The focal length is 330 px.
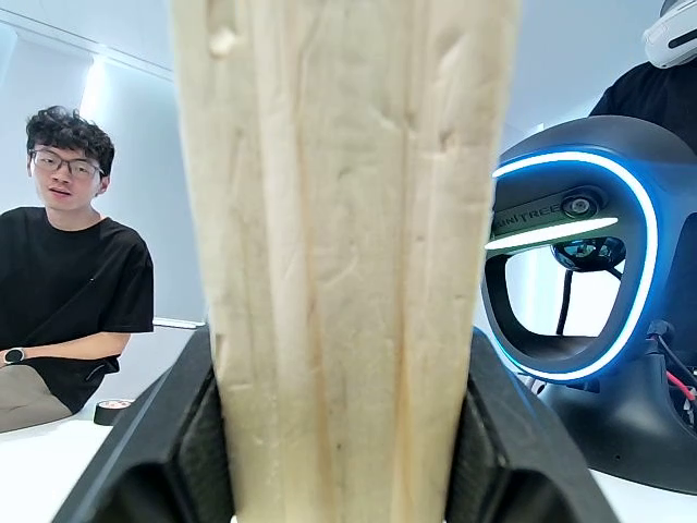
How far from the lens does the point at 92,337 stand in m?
0.999

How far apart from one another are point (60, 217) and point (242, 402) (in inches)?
48.80

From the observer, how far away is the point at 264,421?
0.062 m

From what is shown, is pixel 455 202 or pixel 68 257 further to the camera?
pixel 68 257

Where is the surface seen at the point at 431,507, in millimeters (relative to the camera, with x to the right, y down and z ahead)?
(17, 45, 67)

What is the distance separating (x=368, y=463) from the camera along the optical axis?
65 millimetres

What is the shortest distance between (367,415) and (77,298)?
4.048ft

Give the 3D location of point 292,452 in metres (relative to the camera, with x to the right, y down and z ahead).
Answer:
(-0.011, 0.032, 0.063)

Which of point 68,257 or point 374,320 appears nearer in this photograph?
point 374,320

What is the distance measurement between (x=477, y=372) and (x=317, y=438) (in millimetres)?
33

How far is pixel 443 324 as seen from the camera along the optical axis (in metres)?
0.058

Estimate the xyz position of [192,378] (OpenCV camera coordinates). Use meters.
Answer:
(-0.029, 0.017, 0.062)

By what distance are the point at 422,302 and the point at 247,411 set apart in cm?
3.8

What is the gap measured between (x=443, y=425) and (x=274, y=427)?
0.032 m

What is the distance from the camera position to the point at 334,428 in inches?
2.44

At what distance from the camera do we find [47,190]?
3.008 ft

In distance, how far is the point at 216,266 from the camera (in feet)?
0.186

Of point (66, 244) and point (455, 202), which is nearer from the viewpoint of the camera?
point (455, 202)

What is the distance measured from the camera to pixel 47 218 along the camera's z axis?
3.188ft

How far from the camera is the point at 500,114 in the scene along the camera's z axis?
0.053 meters
